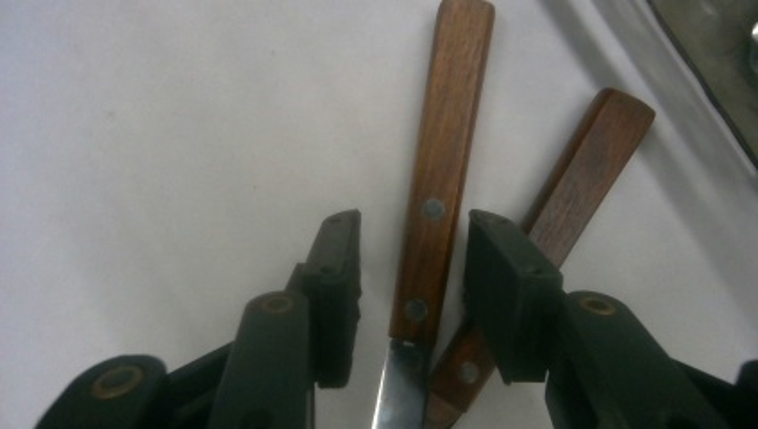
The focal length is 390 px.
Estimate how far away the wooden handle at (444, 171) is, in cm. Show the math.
True size ≈ 1.4 cm
Endpoints: (415, 166), (464, 175)
Size in pixels = √((464 - 415)² + (175 - 166)²) = 50 px
Distance from the camera = focal length × true size / size in pixels = 390 × 1.4 / 50 = 10.9 cm
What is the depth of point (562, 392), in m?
0.06
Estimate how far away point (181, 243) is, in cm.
12.3
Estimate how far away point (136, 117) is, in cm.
12.5
